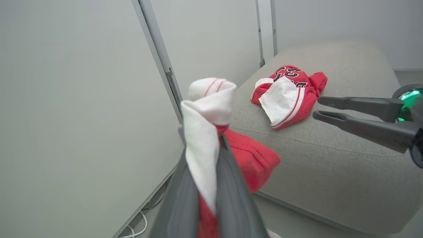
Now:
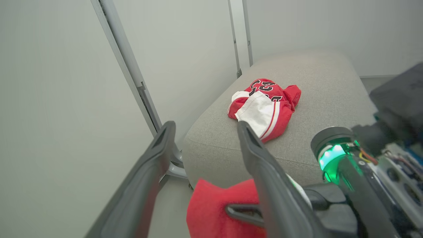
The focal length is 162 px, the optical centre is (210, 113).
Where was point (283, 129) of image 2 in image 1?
[307, 114]
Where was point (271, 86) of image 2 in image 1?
[296, 72]
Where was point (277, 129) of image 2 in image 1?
[301, 113]
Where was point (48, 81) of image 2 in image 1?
[92, 63]
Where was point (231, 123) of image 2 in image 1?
[254, 108]
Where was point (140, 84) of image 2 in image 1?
[168, 70]
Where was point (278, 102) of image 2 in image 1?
[303, 88]
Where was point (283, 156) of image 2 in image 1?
[304, 139]
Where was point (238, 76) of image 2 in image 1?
[261, 65]
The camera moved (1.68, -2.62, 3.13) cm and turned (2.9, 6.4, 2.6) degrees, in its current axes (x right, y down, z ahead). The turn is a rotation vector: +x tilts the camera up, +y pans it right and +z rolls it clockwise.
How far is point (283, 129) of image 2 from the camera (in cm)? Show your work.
Match in image 1: (307, 114)
Lens distortion: small
Corrected for the turn = (307, 114) rotated by (-2.9, -6.4, -2.6) degrees = (284, 118)
Disparity in y = 118 − 129 = -11 px
Pixels from centre = 118 − 113 = 5 px
Depth = (focal length × move down − pixels from centre × move ahead) ÷ disparity = (162 × (-2.62) − 5 × 3.13) ÷ (-11) = (-424.44 − 15.65) ÷ (-11) = -440.09 ÷ (-11) = 40.0 cm
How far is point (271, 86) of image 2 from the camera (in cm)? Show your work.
Match in image 1: (296, 72)
Lens distortion: small
Corrected for the turn = (296, 72) rotated by (-2.9, -6.4, -2.6) degrees = (272, 79)
Disparity in y = 79 − 86 = -7 px, too small to triangulate
Depth by eye ≈ 47.2 cm
